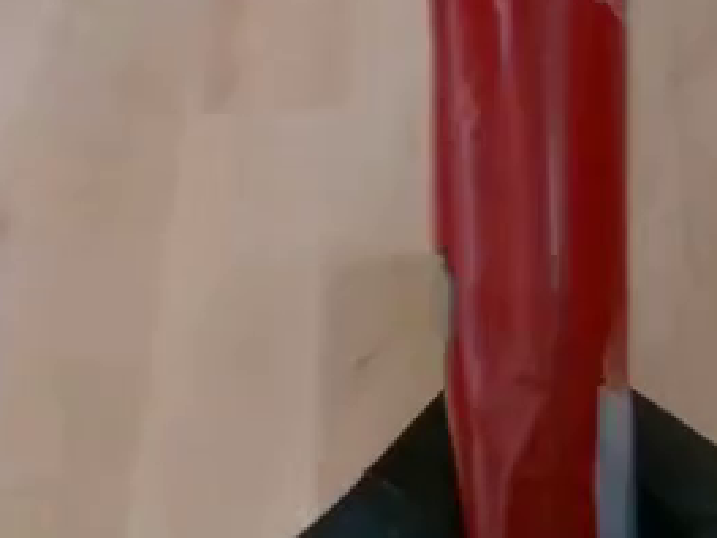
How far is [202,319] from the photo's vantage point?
232 millimetres

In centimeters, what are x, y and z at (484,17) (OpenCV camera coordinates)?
(1.1, -2.1, 7.2)

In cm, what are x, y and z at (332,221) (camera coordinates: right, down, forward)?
(-0.6, -1.3, 23.7)

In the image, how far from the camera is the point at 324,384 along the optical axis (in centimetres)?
21.7

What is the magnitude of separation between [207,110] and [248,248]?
49 millimetres

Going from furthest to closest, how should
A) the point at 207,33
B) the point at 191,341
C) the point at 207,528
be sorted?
the point at 207,33, the point at 191,341, the point at 207,528

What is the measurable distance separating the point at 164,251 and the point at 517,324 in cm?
18.8

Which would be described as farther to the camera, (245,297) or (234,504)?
(245,297)

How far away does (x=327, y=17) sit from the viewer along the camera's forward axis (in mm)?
268

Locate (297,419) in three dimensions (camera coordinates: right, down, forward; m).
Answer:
(-0.014, 0.036, 0.215)

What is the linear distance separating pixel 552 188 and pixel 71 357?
192mm

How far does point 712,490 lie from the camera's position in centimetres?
6.9

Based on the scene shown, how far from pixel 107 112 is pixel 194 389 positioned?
94 mm

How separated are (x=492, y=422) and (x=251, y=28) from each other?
0.226 m

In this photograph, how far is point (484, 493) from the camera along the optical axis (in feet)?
0.216

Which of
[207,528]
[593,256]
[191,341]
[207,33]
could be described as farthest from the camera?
[207,33]

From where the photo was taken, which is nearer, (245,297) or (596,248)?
(596,248)

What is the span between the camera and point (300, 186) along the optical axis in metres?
0.243

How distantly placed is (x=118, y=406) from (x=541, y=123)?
18.0cm

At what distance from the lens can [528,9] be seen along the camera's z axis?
0.071m

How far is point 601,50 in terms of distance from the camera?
2.80 inches

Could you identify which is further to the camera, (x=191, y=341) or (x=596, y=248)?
(x=191, y=341)

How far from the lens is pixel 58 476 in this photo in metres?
0.223
